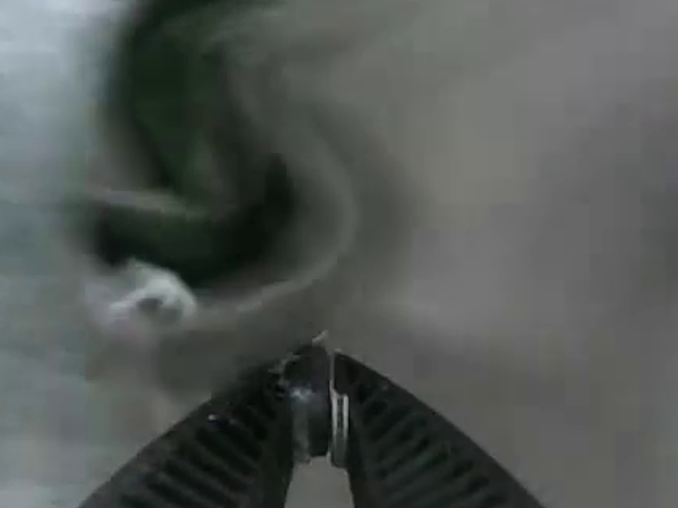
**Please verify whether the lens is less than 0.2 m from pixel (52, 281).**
yep

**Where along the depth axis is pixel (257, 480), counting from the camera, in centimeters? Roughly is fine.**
10

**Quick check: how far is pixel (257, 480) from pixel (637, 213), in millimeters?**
106

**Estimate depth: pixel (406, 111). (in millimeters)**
150

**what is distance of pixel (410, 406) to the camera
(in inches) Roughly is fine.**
4

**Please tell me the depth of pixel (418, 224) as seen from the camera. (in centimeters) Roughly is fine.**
16

